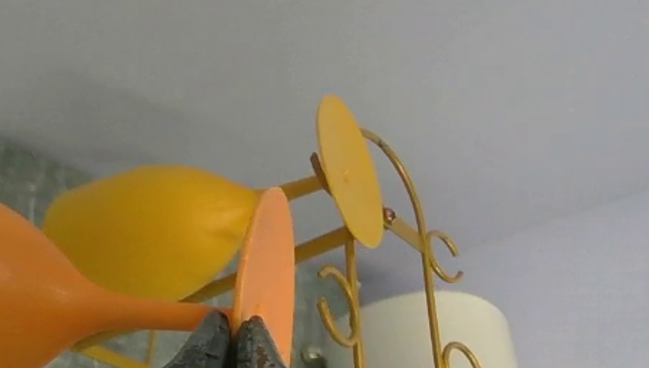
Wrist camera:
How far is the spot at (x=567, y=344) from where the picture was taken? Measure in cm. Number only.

87.1

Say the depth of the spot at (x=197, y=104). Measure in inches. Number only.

22.3

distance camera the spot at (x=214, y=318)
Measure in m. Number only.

0.133

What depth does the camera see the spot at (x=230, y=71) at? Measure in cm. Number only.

53.5

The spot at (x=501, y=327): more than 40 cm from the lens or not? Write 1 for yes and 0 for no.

1

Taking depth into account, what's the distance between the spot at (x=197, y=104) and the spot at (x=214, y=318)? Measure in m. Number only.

0.453

